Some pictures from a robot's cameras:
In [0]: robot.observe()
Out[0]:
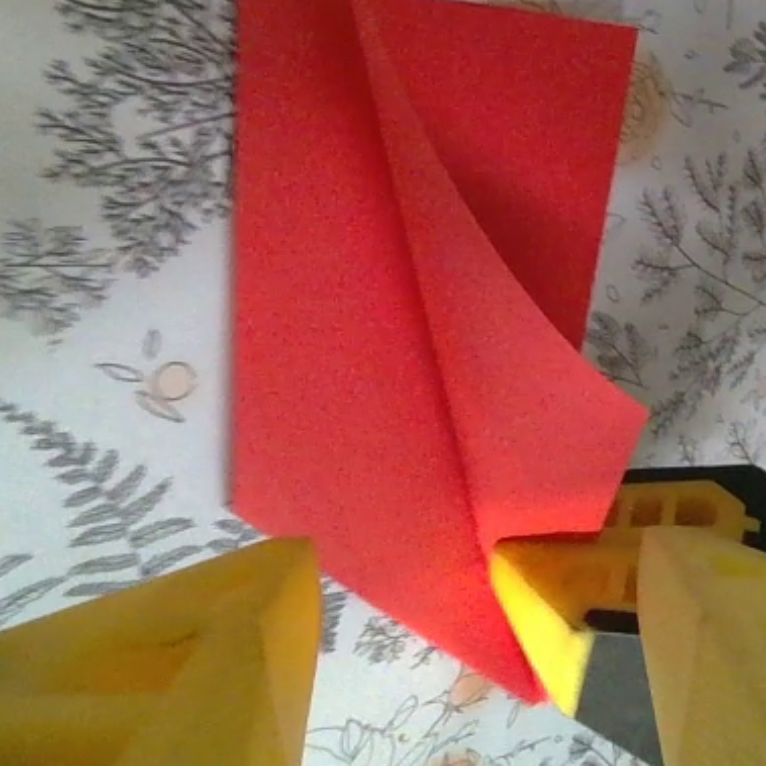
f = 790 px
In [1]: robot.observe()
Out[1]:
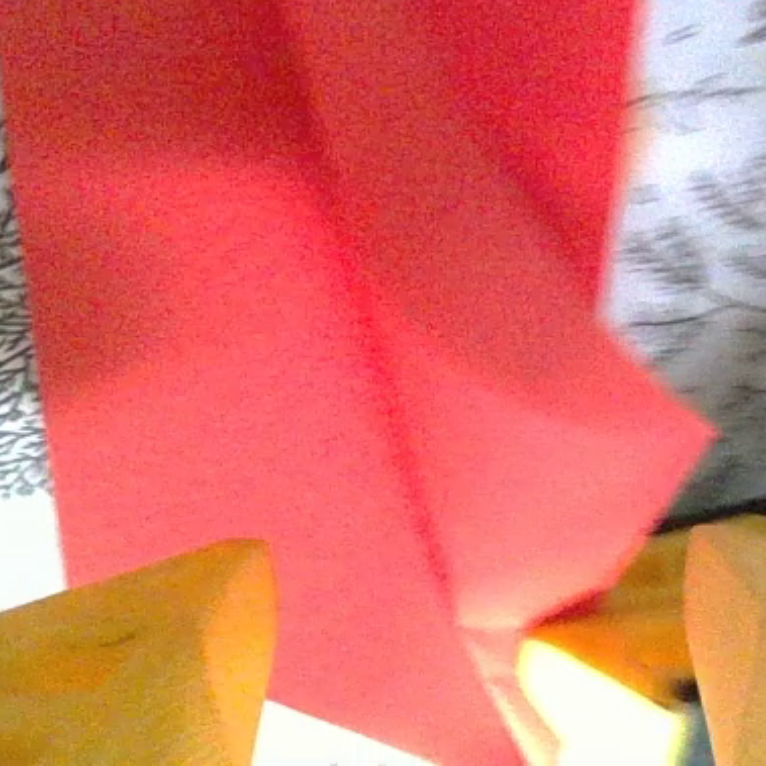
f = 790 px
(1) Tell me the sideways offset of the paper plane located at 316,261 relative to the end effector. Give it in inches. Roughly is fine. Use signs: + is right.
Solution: -1
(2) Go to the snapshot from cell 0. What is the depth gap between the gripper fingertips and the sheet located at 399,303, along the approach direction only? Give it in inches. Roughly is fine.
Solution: 3
